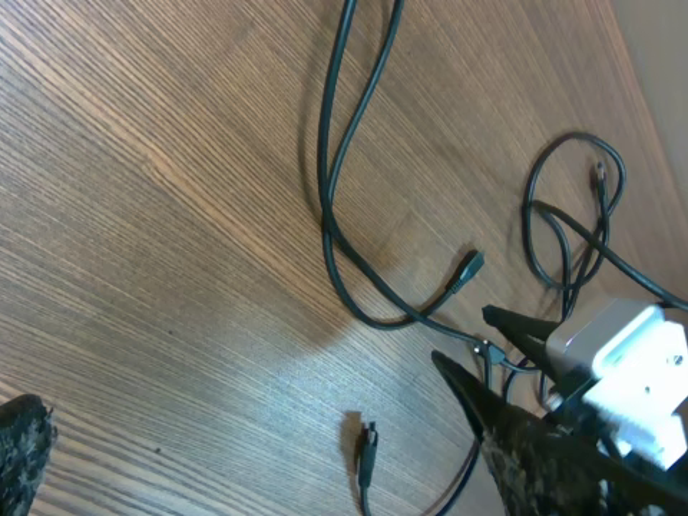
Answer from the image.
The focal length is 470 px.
[request] Is the small connector at pixel (473, 260) within a radius of 500 mm around the gripper fingertips? Reply YES or NO.
[reply] YES
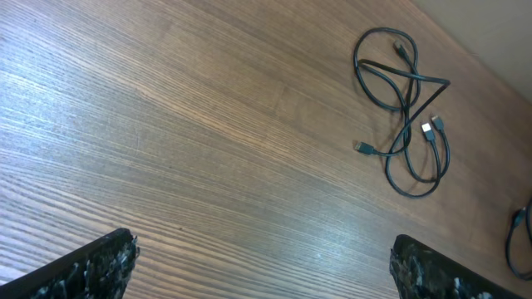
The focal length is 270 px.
[request] Is the small connector at pixel (364, 149) within a radius of 300 mm around the gripper fingertips? Reply YES or NO.
[reply] NO
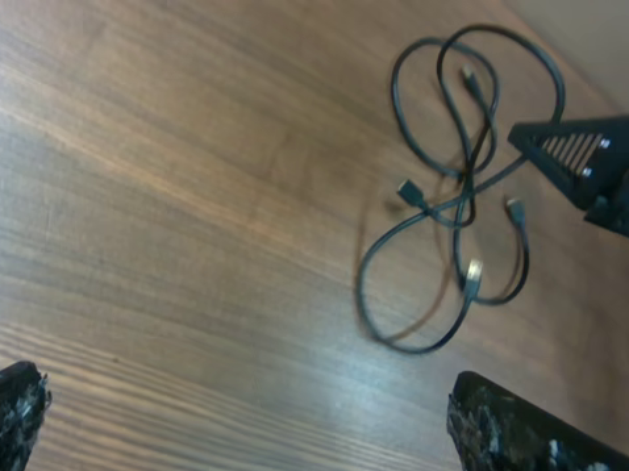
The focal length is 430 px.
[request] Is the small connector at pixel (411, 192) within a radius of 500 mm around the gripper fingertips? Reply YES or NO.
[reply] YES
